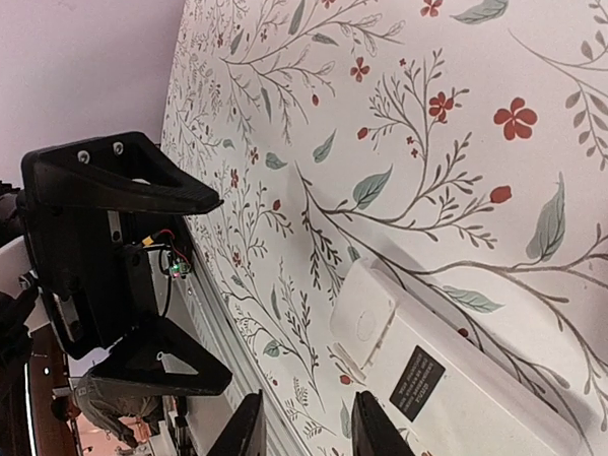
depth at point (355, 149) (cm)	18
measured distance point (61, 166) to point (317, 396) (cm)	22
farthest of point (43, 77) and point (317, 396)	point (43, 77)
dist point (43, 77) to point (360, 272) (cm)	64
point (360, 272) z-depth (cm)	16
point (105, 175) depth estimate (cm)	12
point (355, 149) distance from point (496, 245) (cm)	9
